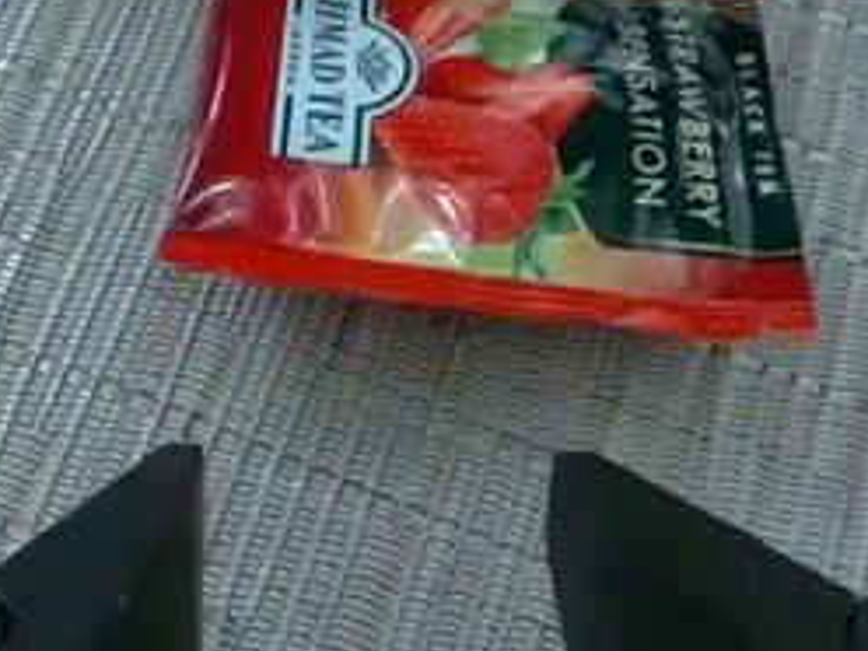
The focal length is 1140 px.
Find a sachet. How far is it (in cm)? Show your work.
Pixel: (491, 113)
Endpoints: (199, 78), (777, 142)
Span in pixels = √((777 - 199)² + (142 - 78)²) = 582 px
Actual span ≈ 7.6 cm
Distance = focal length · actual span / span in pixels = 1140 · 7.6 / 582 = 14.9 cm
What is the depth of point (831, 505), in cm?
15.0
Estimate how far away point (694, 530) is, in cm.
8.7
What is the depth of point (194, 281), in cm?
14.9
